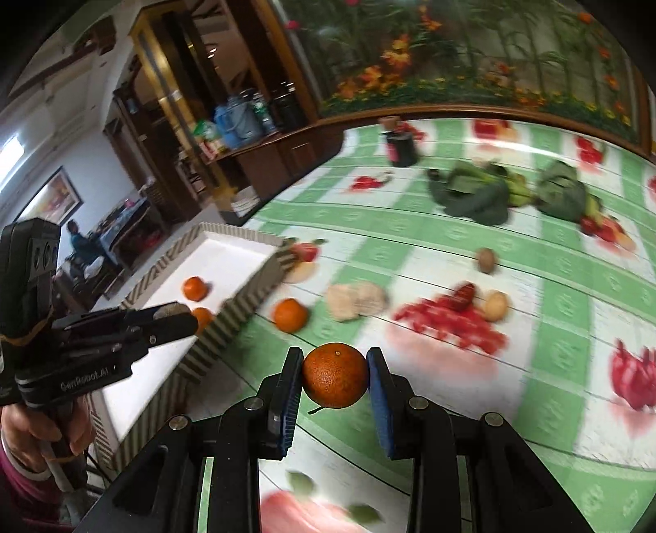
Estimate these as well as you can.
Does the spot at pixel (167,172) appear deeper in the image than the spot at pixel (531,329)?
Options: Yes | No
Yes
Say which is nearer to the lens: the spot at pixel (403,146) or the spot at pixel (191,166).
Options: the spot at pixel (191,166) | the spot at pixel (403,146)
the spot at pixel (403,146)
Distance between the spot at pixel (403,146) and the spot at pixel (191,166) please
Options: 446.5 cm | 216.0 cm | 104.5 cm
446.5 cm
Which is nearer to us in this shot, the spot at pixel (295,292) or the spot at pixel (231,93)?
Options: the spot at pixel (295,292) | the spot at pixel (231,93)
the spot at pixel (295,292)
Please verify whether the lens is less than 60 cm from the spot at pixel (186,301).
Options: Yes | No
Yes
